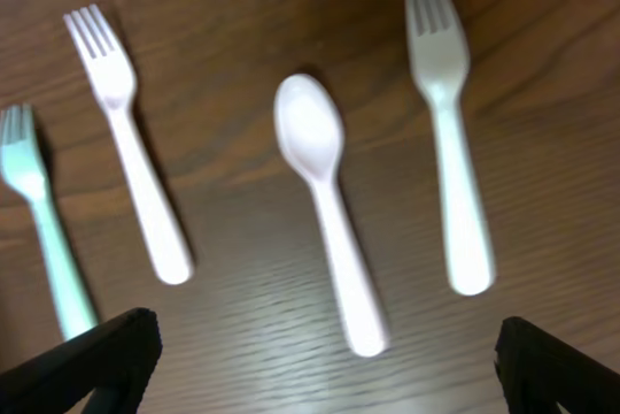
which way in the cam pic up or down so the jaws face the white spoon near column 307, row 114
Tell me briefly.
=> Up, toward the white spoon near column 307, row 114.
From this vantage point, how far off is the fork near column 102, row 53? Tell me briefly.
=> I'd estimate 0.211 metres.
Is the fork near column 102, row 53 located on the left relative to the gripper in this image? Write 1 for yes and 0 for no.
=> 1
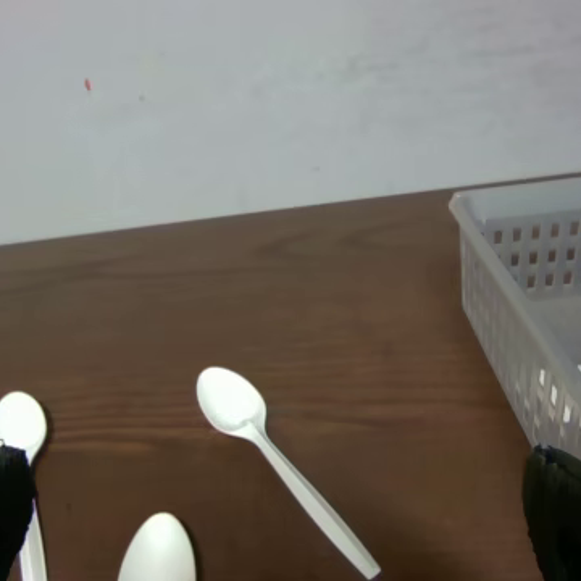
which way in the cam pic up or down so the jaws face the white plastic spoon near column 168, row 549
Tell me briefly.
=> Down, toward the white plastic spoon near column 168, row 549.
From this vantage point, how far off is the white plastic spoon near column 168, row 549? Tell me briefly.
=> I'd estimate 0.257 metres.
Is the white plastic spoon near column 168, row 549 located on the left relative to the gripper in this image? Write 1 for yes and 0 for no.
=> 1
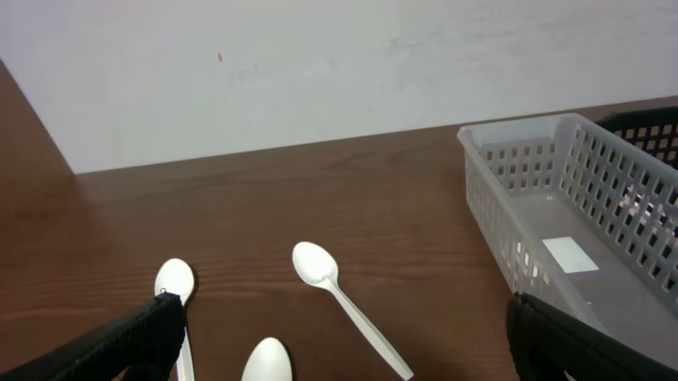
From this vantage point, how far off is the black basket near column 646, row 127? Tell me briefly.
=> I'd estimate 0.349 metres.
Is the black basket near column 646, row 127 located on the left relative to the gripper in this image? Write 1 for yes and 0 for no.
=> 0
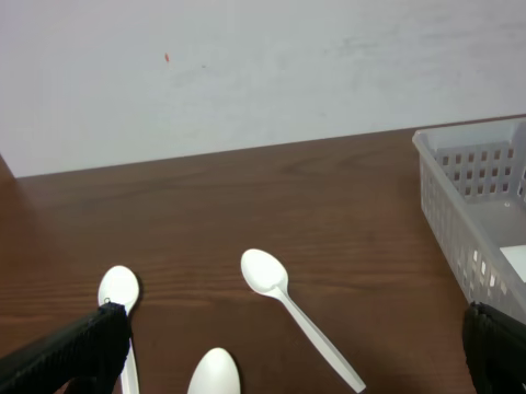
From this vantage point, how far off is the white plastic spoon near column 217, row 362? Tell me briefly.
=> I'd estimate 0.264 metres.
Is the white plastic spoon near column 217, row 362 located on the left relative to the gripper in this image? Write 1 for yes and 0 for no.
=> 1
